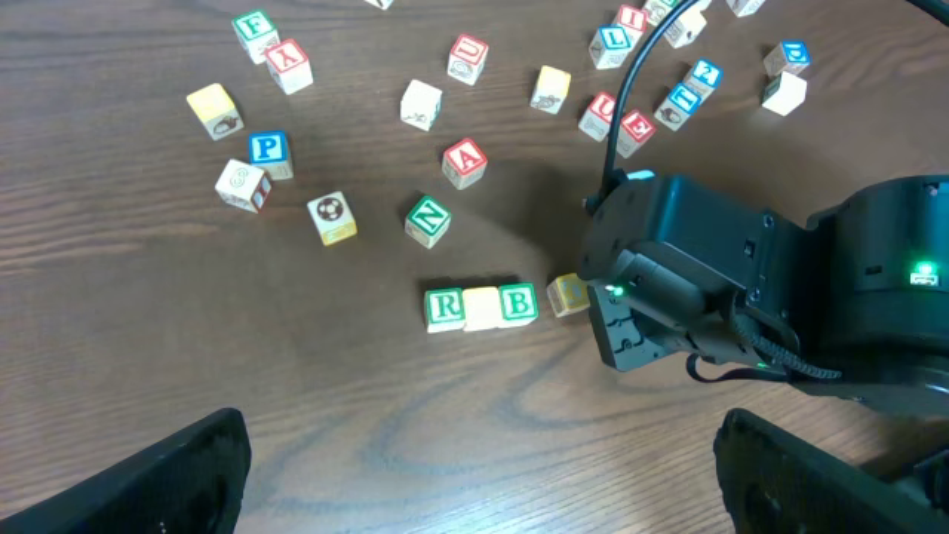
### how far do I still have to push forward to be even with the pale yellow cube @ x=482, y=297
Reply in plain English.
About 26.6 centimeters, forward only.

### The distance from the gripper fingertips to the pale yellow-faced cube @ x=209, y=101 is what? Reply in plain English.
That's about 43.1 centimeters.

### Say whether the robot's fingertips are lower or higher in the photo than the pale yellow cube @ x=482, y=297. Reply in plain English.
In the photo, the robot's fingertips appear lower than the pale yellow cube @ x=482, y=297.

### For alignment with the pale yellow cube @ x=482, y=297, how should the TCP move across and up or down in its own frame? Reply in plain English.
Go 0.3 centimeters to the right and 12.0 centimeters down.

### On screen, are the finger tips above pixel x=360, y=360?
No.

